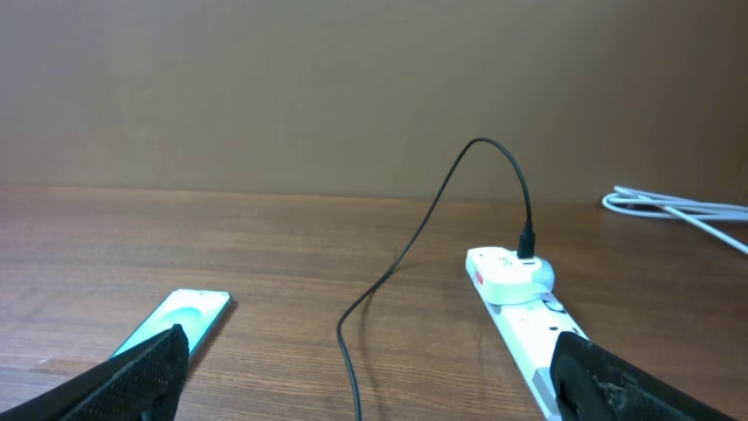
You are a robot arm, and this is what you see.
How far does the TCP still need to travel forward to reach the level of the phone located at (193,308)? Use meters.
0.225 meters

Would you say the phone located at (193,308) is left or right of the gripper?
left

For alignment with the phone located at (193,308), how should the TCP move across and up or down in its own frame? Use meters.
left: 0.176 meters / down: 0.172 meters

